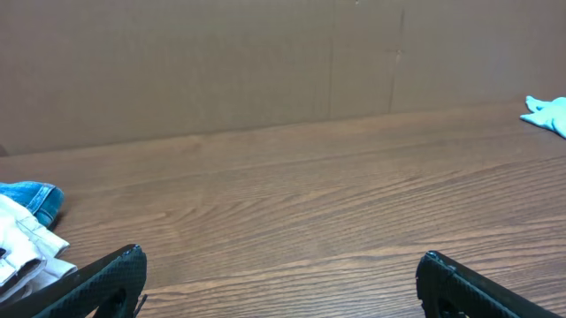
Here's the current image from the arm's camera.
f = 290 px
(1) how much left or right till im lined up with the blue fabric @ (38, 195)
Solution: left by 302 mm
(2) How far is the blue fabric @ (38, 195) beyond where the jaws currently end, along the gripper axis?
Solution: approx. 223 mm
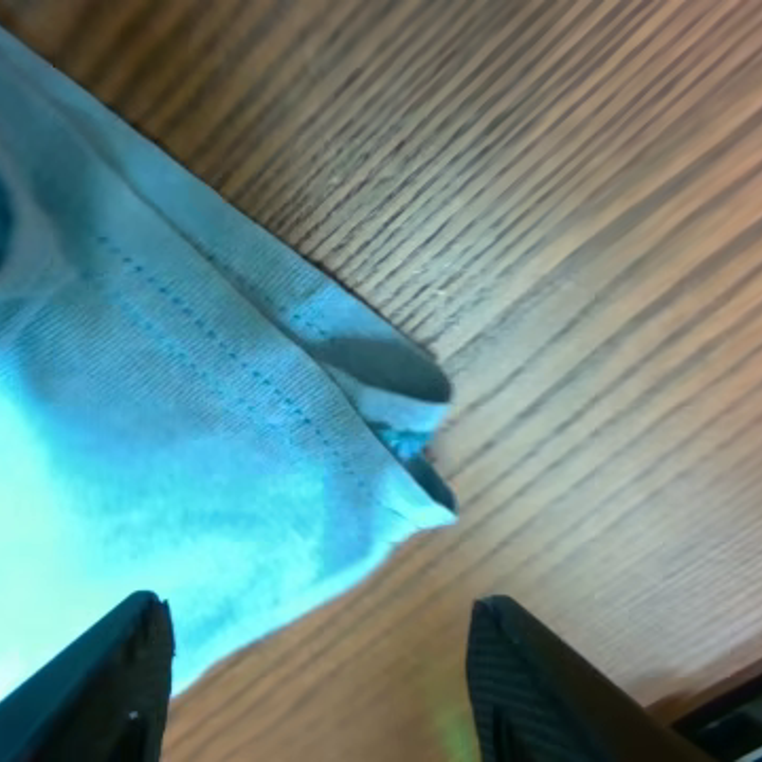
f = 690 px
(3) how much left or right till im lined up with the cloth @ (24, 401)
Solution: left by 54 mm
(4) How far is the cloth @ (24, 401) beyond where the jaws currently end, along the gripper axis?
Solution: approx. 41 mm
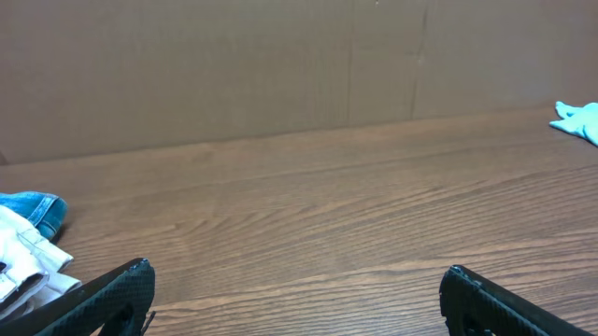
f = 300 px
(5) how much left or right till im lined up with the blue fabric @ (40, 206)
Solution: left by 302 mm
(6) How far is the blue fabric @ (40, 206) beyond where the jaws currently end, along the gripper axis?
Solution: approx. 223 mm
